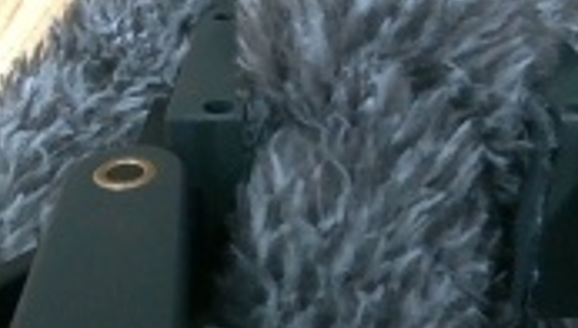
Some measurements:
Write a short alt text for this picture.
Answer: A close-up of dark gripper parts against shaggy grey fluffy material.
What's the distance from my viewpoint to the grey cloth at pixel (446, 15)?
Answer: 82 millimetres, roughly.
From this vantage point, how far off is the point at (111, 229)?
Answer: 69 millimetres.
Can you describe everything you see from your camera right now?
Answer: Shaggy grey fluffy material fills much of the view, seen close up and slightly blurry. Dark gripper parts stand in front of it, one with a rounded end and a brass-coloured ring around a hole. A bit of a light tan surface shows in the top left corner.
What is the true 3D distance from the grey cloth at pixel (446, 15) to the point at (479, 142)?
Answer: It comes to 15 millimetres.
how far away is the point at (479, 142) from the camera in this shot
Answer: The point at (479, 142) sits about 81 millimetres away.
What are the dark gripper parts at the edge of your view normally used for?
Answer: Grasping and holding objects.
